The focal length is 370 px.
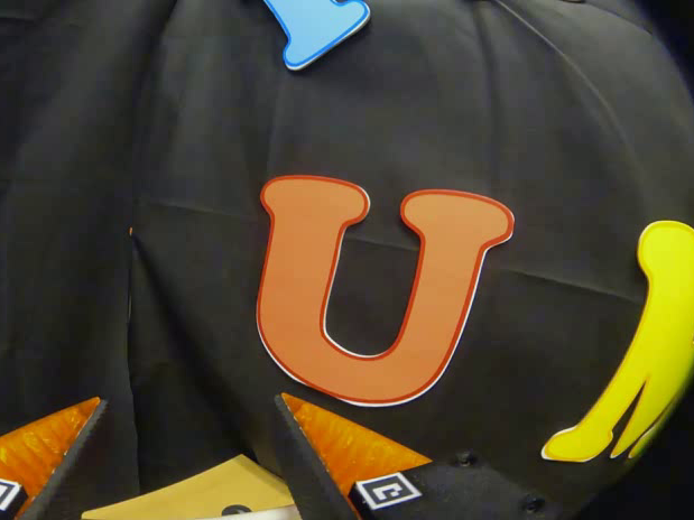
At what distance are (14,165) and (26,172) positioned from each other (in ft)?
0.088

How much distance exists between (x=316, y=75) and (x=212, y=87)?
17.6 cm

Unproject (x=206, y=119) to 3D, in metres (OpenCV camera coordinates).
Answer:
(-0.194, -0.243, 0.471)

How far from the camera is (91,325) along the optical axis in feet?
1.656

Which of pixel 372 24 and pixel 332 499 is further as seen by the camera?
pixel 372 24

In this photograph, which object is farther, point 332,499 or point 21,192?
point 21,192

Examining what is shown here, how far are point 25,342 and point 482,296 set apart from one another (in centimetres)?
71.8

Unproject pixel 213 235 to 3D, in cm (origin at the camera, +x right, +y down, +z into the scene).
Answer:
(-18.6, -3.9, 47.7)

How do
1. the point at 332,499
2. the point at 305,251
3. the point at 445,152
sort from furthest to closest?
1. the point at 305,251
2. the point at 445,152
3. the point at 332,499

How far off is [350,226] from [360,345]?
6.07 inches

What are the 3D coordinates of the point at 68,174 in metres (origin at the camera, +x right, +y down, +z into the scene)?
(-0.428, -0.163, 0.427)

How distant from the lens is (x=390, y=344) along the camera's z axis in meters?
0.397

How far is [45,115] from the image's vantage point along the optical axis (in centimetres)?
37.5

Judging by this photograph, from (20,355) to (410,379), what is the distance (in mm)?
658

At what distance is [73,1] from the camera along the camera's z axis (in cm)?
33.2

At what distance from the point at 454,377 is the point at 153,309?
481 millimetres

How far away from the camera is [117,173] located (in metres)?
0.481

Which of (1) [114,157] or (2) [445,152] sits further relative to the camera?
(1) [114,157]

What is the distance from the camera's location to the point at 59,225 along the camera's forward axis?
0.437m

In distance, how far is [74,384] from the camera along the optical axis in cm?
50.2

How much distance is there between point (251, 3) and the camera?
44.5cm

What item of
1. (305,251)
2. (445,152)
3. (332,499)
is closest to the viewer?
(332,499)

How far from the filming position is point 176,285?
1.635 ft
